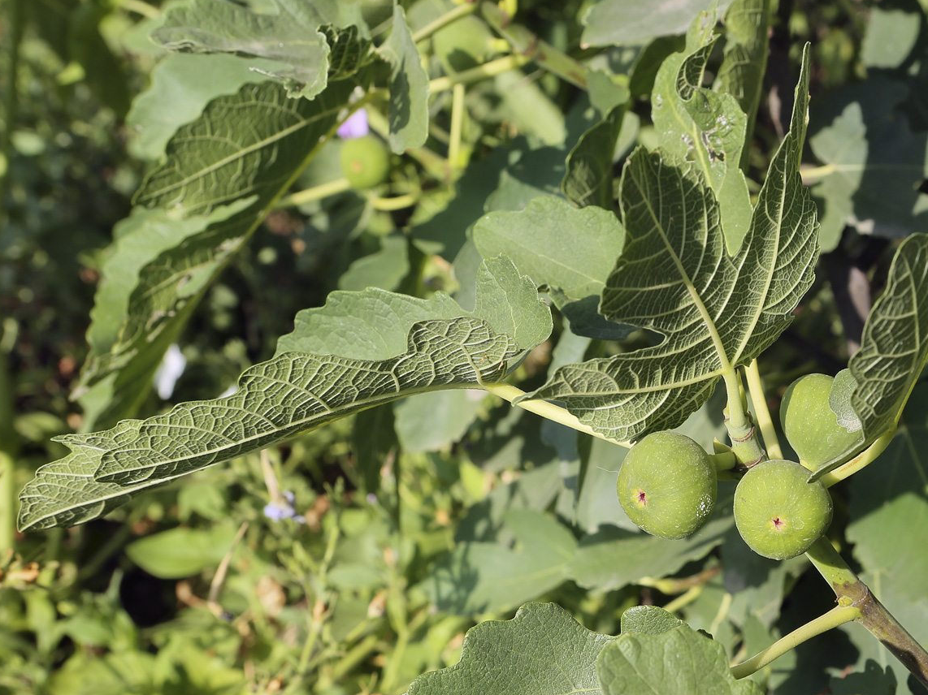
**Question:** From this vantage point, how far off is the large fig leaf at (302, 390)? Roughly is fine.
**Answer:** 351 mm

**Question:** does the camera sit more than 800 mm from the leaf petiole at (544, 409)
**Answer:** No

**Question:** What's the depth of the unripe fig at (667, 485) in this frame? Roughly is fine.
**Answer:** 339 mm

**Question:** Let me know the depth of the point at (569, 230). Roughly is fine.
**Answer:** 404 mm

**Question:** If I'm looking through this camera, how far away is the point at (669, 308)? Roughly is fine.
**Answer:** 345 mm

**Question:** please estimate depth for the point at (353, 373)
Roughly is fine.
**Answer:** 350 mm

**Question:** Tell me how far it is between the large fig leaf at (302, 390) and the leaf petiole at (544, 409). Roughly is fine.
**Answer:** 76 mm

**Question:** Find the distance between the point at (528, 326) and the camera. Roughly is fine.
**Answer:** 359 mm

